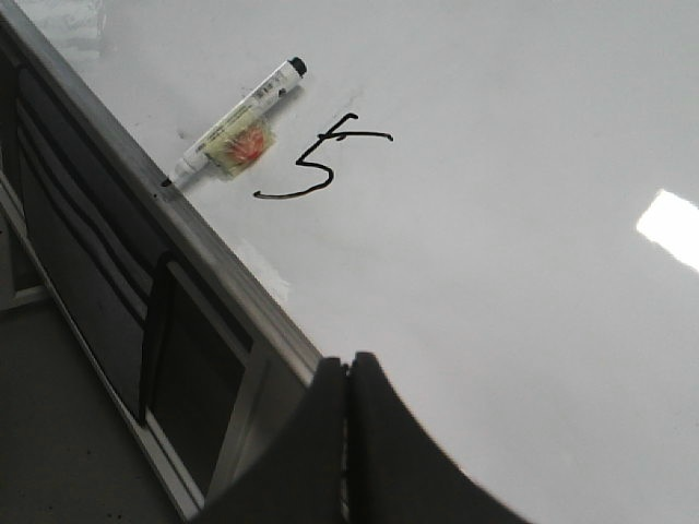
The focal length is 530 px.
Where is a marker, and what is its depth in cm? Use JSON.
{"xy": [282, 81], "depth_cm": 40.6}
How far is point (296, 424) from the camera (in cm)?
8.4
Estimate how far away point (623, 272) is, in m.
0.28
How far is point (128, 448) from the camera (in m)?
1.02
